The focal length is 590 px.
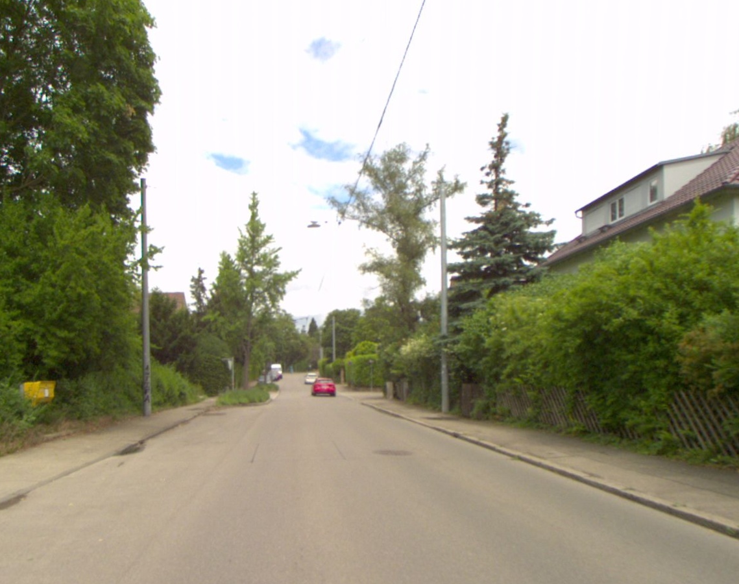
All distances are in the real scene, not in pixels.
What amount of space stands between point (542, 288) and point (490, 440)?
23.2 feet

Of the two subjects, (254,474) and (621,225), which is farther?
(621,225)

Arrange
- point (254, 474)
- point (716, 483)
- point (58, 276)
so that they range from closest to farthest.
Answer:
1. point (716, 483)
2. point (254, 474)
3. point (58, 276)

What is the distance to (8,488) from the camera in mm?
8272

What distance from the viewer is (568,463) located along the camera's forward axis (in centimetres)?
1080

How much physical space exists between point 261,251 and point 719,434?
27.4 metres

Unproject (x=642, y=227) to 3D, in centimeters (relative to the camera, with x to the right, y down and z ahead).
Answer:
(1021, -228, 2537)

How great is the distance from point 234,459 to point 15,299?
7021 millimetres

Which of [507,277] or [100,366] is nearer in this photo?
[100,366]

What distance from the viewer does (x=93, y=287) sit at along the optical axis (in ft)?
47.0

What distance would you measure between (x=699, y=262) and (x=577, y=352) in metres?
2.34

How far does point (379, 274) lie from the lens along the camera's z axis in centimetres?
4223

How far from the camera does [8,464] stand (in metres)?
10.1

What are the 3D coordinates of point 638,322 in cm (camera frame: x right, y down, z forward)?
(438, 59, 1072)

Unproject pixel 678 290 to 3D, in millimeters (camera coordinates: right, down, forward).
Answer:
(5091, 65, 11039)

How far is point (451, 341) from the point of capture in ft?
75.7

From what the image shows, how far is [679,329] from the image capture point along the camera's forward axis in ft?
34.3

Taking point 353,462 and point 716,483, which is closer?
point 716,483

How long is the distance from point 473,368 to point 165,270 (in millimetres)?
10297

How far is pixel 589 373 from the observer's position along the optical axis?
12834 mm

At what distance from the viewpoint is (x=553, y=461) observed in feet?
36.5

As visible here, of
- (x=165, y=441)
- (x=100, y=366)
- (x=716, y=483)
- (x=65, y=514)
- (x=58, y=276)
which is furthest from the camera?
(x=100, y=366)

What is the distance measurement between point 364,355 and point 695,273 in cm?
4446
